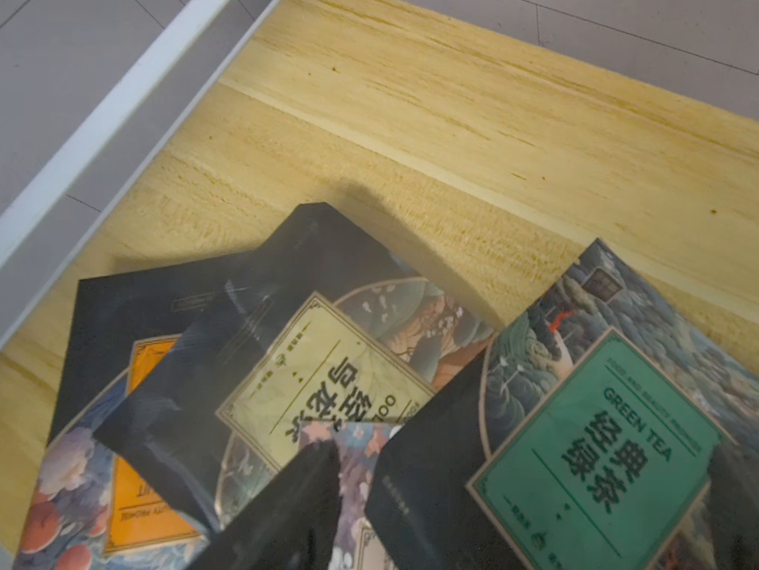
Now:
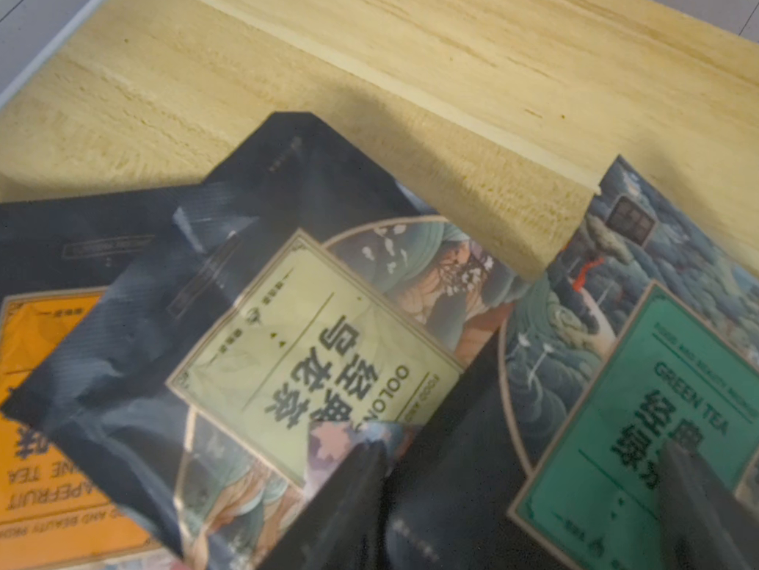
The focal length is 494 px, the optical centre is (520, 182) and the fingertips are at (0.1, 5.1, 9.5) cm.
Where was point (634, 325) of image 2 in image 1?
[590, 356]
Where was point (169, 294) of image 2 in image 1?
[218, 346]
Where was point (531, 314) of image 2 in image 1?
[512, 343]
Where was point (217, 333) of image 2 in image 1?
[255, 374]
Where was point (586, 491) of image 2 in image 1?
[536, 487]
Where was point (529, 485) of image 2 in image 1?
[486, 467]
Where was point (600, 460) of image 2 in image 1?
[550, 463]
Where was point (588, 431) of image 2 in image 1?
[542, 434]
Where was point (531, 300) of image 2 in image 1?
[513, 333]
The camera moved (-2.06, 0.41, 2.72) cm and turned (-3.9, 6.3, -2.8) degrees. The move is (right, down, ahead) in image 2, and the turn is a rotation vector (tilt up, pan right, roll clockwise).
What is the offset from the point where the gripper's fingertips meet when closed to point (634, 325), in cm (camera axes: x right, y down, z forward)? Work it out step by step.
Same point in image 1: (590, 356)
Lens distortion: small
Corrected for the turn = (590, 356) rotated by (3.9, -6.3, 2.8) degrees = (527, 320)
Disparity in x = 527 - 634 = -107 px
Pixels from centre = 527 - 520 = 7 px
Depth = (focal length * move right - pixels from centre * move ahead) / disparity = (494 * (-2.06) - 7 * 2.72) / (-107) = (-1017.64 - 19.04) / (-107) = -1036.68 / (-107) = 9.7 cm
Right of the camera ≈ 2.2 cm
Down from the camera ≈ 2.6 cm
Offset = (right, down, depth) - fingertips = (2.2, 2.6, 9.7) - (0.1, 5.1, 9.5) = (2.1, -2.5, 0.2) cm
Between the fingers? no
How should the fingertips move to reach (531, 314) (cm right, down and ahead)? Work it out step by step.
Same point in image 1: (512, 343)
Lens distortion: small
Corrected for the turn = (512, 343) rotated by (3.9, -6.3, 2.8) degrees = (451, 306)
Disparity in x = 451 - 531 = -80 px
Pixels from centre = 451 - 520 = -69 px
Depth = (focal length * move right - pixels from centre * move ahead) / disparity = (494 * (-2.06) - (-69) * 2.72) / (-80) = (-1017.64 - (-187.68)) / (-80) = -829.96 / (-80) = 10.4 cm
Right of the camera ≈ 0.2 cm
Down from the camera ≈ 2.6 cm
Offset = (right, down, depth) - fingertips = (0.2, 2.6, 10.4) - (0.1, 5.1, 9.5) = (0.1, -2.5, 0.9) cm
Between the fingers? no
